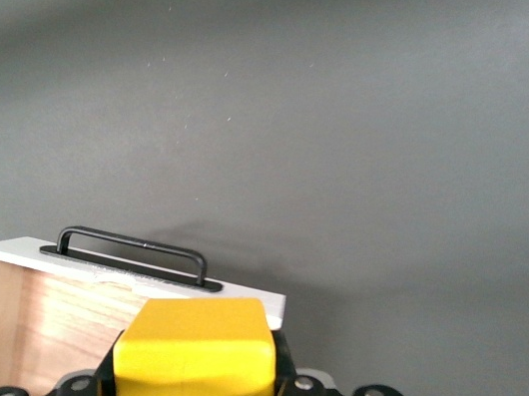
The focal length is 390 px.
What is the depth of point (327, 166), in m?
0.48
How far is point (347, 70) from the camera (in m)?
0.46
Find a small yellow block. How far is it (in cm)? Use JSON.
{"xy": [195, 357], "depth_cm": 11.0}
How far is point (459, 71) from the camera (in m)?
0.44
